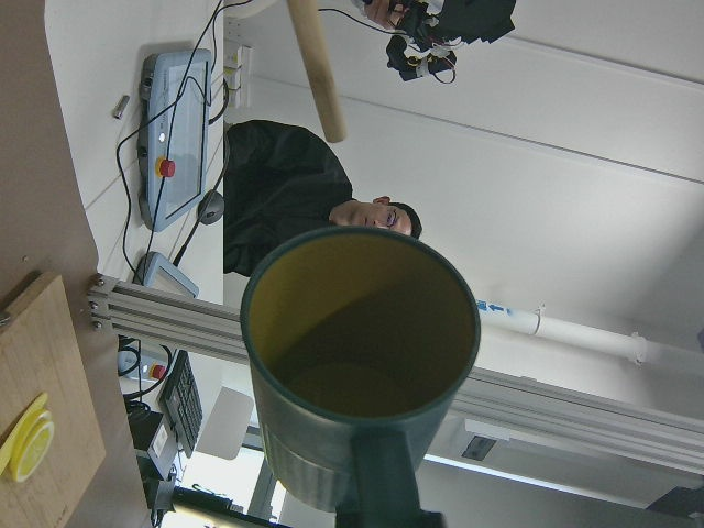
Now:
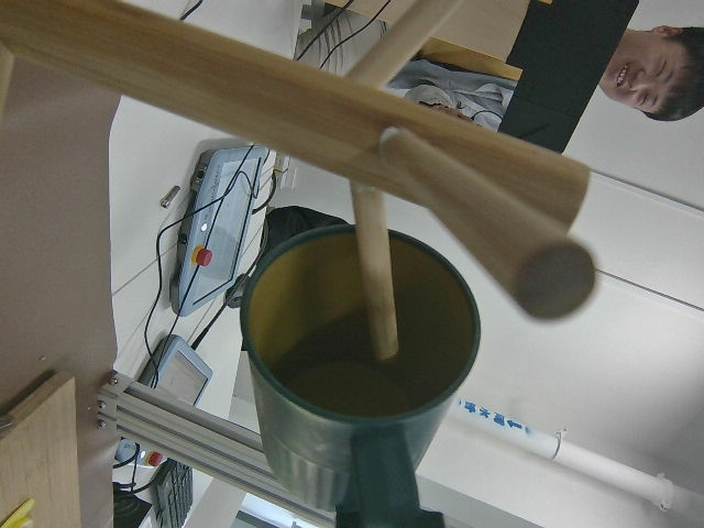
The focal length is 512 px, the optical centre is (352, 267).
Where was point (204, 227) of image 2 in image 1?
[161, 137]
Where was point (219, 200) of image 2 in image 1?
[172, 107]
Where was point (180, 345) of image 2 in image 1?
[161, 261]
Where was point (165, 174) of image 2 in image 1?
[111, 85]
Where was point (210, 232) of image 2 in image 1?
[169, 142]
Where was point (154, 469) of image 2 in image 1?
[159, 384]
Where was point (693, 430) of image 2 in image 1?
[662, 290]
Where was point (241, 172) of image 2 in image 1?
[189, 77]
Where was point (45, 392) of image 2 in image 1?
[36, 289]
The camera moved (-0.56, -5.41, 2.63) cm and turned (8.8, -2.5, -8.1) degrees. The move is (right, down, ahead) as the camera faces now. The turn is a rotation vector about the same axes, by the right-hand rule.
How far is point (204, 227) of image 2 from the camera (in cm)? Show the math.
Match in image 1: (161, 137)
Lens distortion: small
With the camera's turn undone = (161, 137) rotated by (-8.8, 2.5, 8.1) degrees = (205, 196)
Parallax in y = 196 - 227 = -31 px
Pixels from centre = 196 - 267 = -71 px
Depth = (focal length * move down - pixels from centre * move ahead) / parallax = (512 * (-5.41) - (-71) * 2.63) / (-31) = (-2769.92 - (-186.73)) / (-31) = -2583.19 / (-31) = 83.3 cm
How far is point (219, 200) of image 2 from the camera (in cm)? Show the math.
Match in image 1: (172, 107)
Lens distortion: small
With the camera's turn undone = (172, 107) rotated by (-8.8, 2.5, 8.1) degrees = (221, 171)
Parallax in y = 171 - 200 = -29 px
Pixels from centre = 171 - 267 = -96 px
Depth = (focal length * move down - pixels from centre * move ahead) / parallax = (512 * (-5.41) - (-96) * 2.63) / (-29) = (-2769.92 - (-252.48)) / (-29) = -2517.44 / (-29) = 86.8 cm
